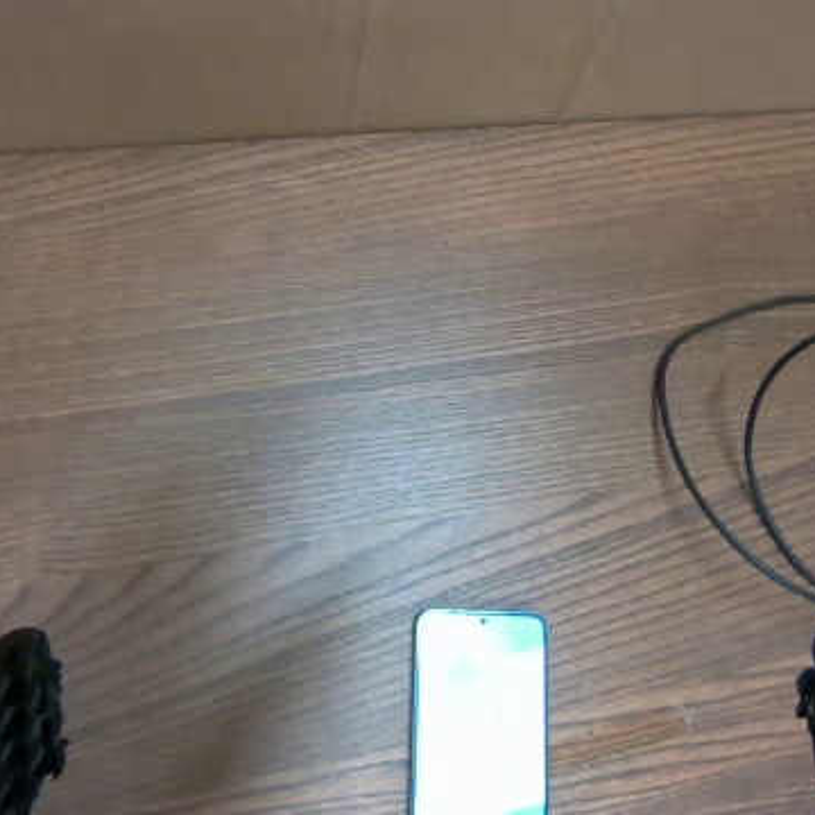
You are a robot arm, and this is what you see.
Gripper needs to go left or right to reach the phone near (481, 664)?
right

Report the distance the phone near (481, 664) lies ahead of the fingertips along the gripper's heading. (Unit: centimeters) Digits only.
23.6

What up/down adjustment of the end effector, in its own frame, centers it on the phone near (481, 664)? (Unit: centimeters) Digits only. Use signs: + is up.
-23.7

